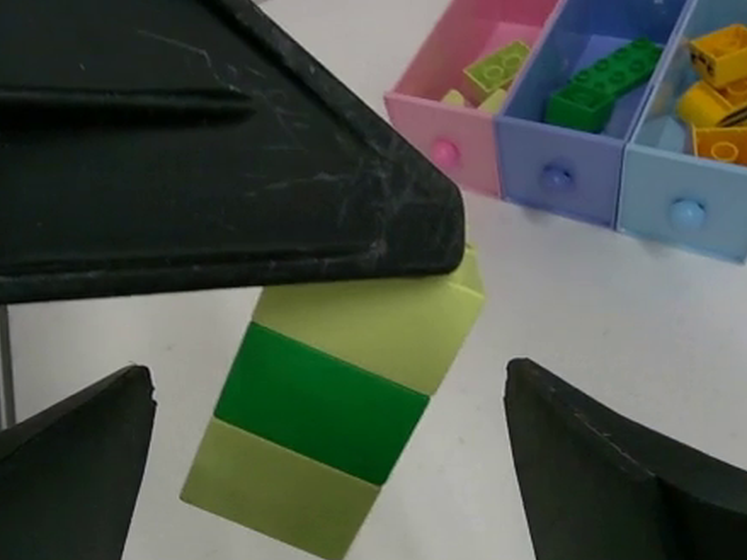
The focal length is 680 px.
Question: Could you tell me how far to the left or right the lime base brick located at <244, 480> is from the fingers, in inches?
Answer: left by 0.6 in

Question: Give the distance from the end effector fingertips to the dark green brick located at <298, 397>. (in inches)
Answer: around 1.4 in

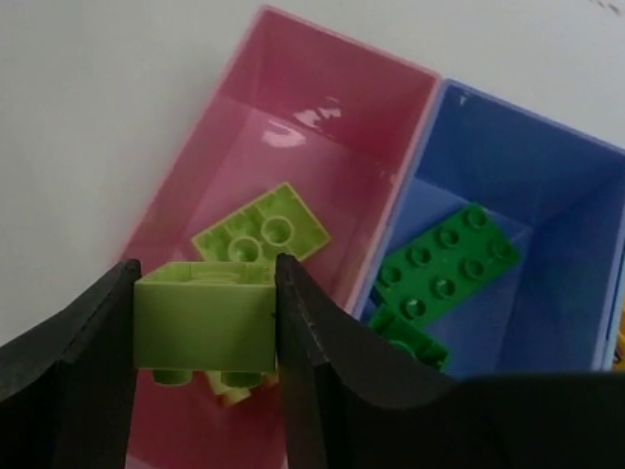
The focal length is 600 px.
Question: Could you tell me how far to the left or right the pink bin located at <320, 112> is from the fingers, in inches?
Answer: right by 1.8 in

